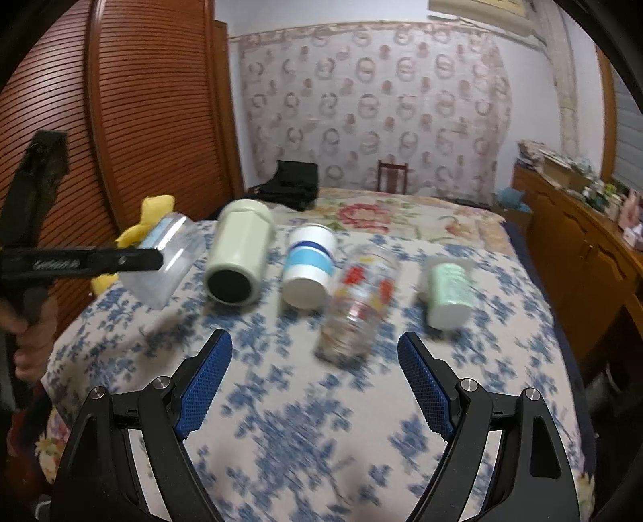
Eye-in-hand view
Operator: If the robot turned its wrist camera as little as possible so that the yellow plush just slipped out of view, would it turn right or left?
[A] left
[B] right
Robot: B
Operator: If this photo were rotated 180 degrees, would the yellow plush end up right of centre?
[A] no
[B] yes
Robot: B
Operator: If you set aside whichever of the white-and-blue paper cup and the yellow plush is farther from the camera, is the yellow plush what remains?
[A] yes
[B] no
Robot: B
